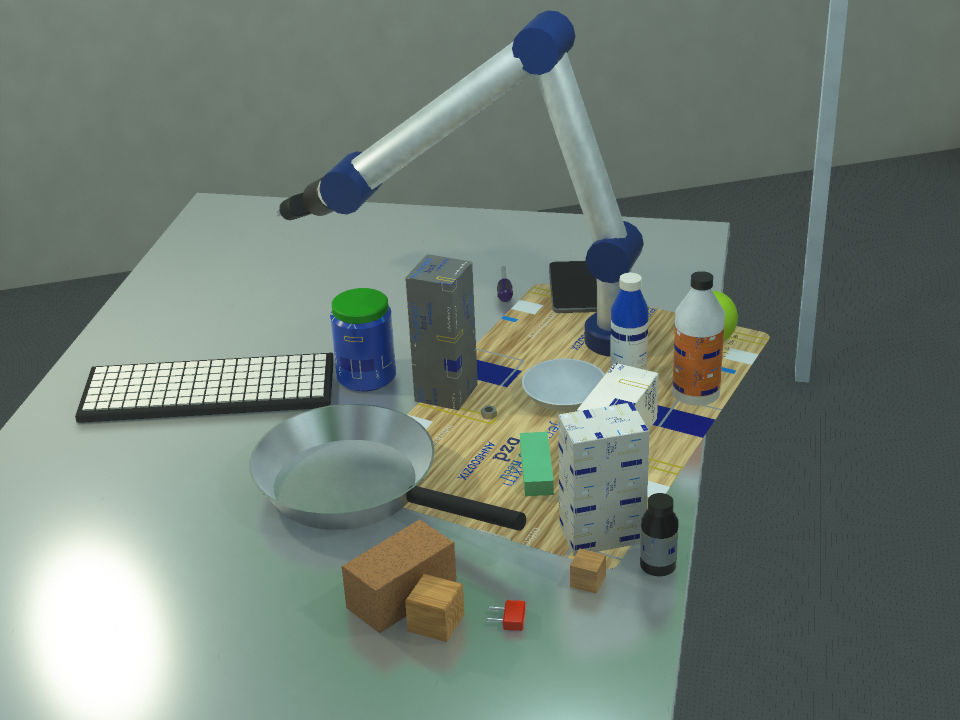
Which is farther from the spot the photo was taken from, the pan at (355, 469) or the charger at (511, 615)?
the pan
Depth reading at the bowl at (561, 383) (m)? A rough figure will do.
approximately 2.1 m
What distance is the bottle at (629, 324) from the camera at (m)? A rough figure will do.
approximately 2.0 m
0.03 m of clearance, enough for the bottle at (629, 324)? Return a boolean.
false
